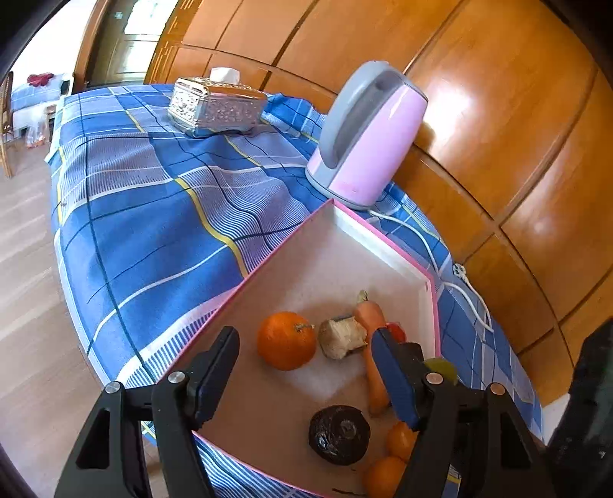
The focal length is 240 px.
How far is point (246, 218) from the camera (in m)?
0.23
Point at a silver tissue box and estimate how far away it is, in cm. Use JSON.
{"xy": [217, 105], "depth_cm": 31.5}
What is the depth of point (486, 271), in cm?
46.3
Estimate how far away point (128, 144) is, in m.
0.23
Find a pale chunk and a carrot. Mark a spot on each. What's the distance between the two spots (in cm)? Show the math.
Pale chunk: at (342, 337), depth ≈ 16.2 cm
Carrot: at (375, 385), depth ≈ 16.1 cm
Difference in the image plane ≈ 5.1 cm
Depth difference = 16.2 - 16.1 = 0.1 cm
Total distance = sqrt(difference in the image plane^2 + depth difference^2) = sqrt(5.1^2 + 0.1^2) = 5.1 cm
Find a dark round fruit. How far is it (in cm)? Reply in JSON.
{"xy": [339, 435], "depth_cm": 11.4}
